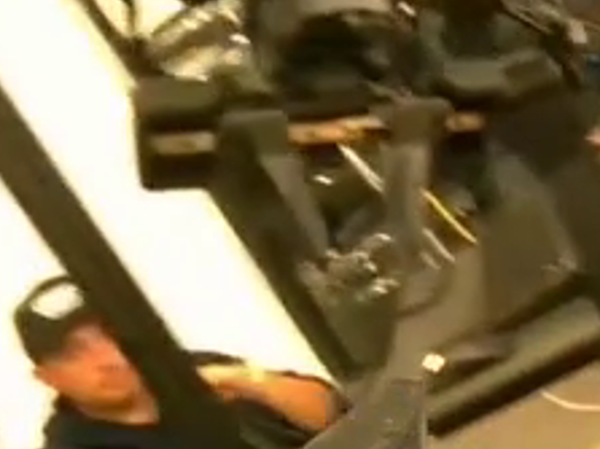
the seated person at x=106, y=444 distance from viewpoint:
68 in
the point at x=82, y=73 distance from viewpoint:
145 in
the point at x=224, y=428 distance from viewpoint:
30 in
the point at x=595, y=240 distance from viewpoint:
26 in
the point at x=224, y=176 distance from viewpoint:
17 in
